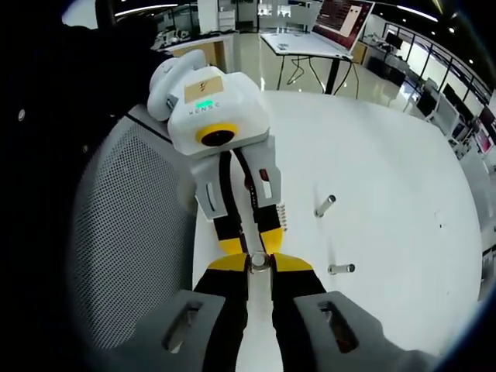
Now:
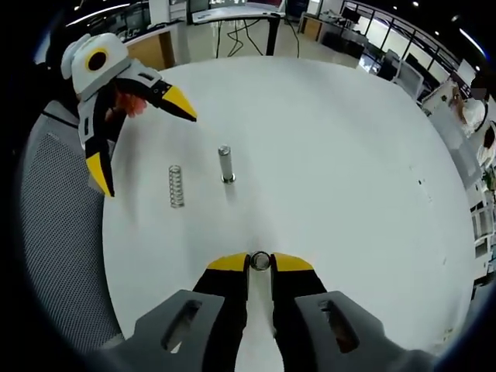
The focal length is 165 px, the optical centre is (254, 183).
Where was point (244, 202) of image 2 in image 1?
[325, 231]
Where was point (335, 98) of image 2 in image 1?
[386, 147]
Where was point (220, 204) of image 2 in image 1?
[309, 231]
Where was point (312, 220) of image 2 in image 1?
[364, 247]
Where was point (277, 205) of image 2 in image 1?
[345, 235]
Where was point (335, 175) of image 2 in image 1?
[381, 217]
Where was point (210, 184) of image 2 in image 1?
[302, 214]
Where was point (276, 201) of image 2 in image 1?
[344, 232]
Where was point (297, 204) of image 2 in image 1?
[357, 235]
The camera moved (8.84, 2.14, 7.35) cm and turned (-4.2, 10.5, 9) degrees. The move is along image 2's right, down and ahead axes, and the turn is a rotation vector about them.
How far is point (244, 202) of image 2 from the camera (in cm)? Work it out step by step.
Same point in image 1: (325, 231)
Lens distortion: too large to triangulate
Estimated depth: about 18.6 cm
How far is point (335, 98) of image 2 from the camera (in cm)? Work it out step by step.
Same point in image 1: (386, 147)
Lens distortion: too large to triangulate
Estimated depth: about 31.2 cm
